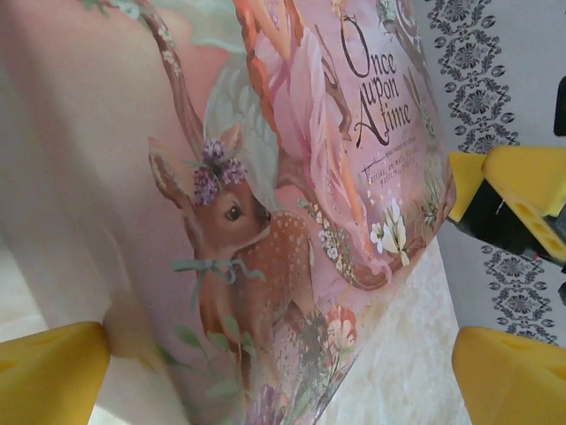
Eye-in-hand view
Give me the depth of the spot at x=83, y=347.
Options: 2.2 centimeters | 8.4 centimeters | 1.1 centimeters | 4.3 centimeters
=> 8.4 centimeters
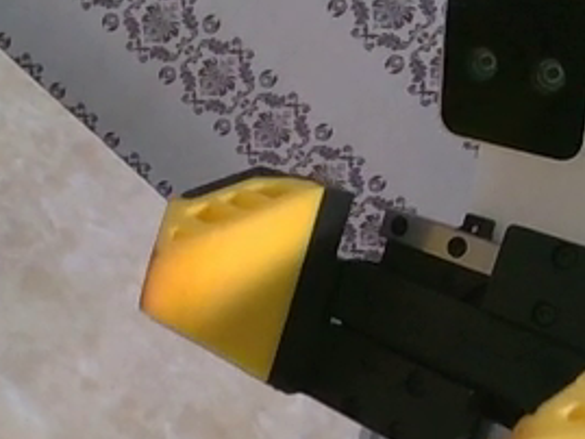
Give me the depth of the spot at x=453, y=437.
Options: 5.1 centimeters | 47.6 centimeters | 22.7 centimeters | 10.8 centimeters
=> 22.7 centimeters
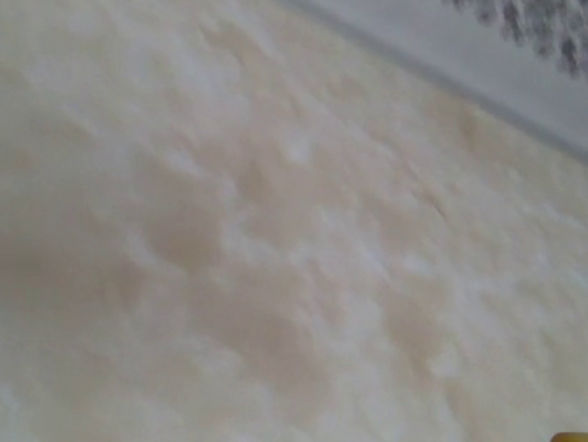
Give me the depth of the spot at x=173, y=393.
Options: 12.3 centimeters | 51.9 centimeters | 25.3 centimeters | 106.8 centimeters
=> 25.3 centimeters
